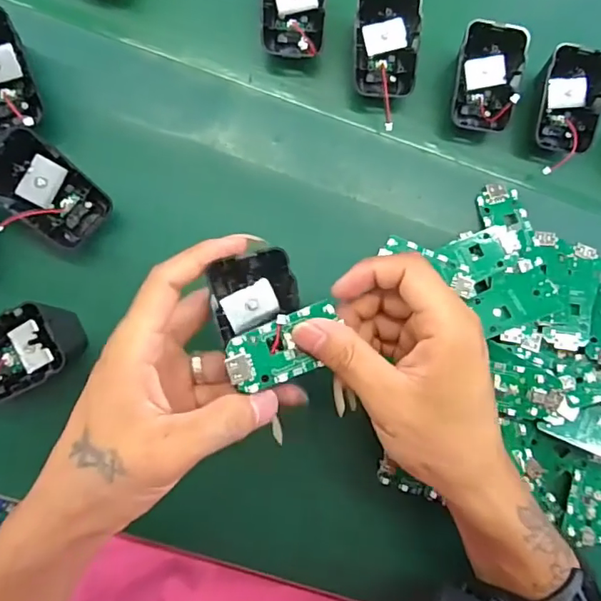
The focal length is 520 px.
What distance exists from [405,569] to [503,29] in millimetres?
351

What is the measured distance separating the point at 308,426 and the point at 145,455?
0.468 ft

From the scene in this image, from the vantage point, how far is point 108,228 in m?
0.34

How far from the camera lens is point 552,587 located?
266 millimetres

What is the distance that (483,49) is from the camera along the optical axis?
1.089 ft

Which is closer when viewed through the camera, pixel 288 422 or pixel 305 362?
pixel 305 362

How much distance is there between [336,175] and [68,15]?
0.21 metres

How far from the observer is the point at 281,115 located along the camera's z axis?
0.34 m

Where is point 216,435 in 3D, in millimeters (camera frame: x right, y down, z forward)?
(-38, 61, 249)

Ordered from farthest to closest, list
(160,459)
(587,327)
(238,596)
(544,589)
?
(238,596)
(587,327)
(544,589)
(160,459)

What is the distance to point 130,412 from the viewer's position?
0.793 feet

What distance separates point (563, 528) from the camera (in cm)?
34.6

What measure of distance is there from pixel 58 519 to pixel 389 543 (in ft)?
0.64

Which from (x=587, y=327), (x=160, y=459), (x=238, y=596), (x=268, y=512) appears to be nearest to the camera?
(x=160, y=459)

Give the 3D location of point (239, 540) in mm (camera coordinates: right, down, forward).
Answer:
(-39, 158, 364)

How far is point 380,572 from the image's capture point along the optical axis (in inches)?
13.17

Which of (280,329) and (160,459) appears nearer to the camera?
(160,459)

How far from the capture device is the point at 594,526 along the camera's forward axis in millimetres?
342

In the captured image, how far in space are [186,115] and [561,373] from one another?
30.3 centimetres

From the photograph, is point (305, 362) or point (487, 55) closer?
point (305, 362)

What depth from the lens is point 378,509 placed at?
1.109 ft

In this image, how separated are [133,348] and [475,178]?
0.819 feet

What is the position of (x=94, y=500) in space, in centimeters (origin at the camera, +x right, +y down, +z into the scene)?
(-8.7, 8.3, 23.5)
